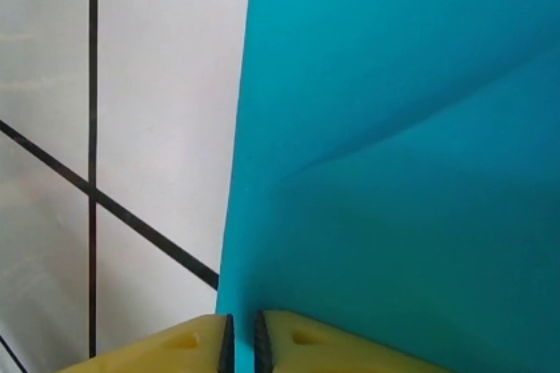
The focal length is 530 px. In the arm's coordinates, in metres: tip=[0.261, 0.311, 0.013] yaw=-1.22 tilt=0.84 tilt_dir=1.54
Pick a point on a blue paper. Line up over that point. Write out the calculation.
Blue paper: at (450, 60)
Where the gripper would land: (250, 337)
Error right in the picture ≈ 0.034 m
Error up in the picture ≈ 0.048 m
Picture right, in the arm's axes = (cos(yaw), sin(yaw)) = (cos(-1.22), sin(-1.22)) = (0.344, -0.939)
Picture up, in the arm's axes = (-sin(yaw), cos(yaw)) = (0.939, 0.344)
Move = error right × picture right + error up × picture up = 0.034 × (0.344, -0.939) + 0.048 × (0.939, 0.344) = (0.057, -0.015) m
Target = tip + move = (0.261, 0.311) + (0.057, -0.015) = (0.318, 0.296) m
Distance to move = √(0.057² + (-0.015)²) = 0.059 m
Lined up before the move (within 0.02 m)? 0.059 ≥ 0.02, so no
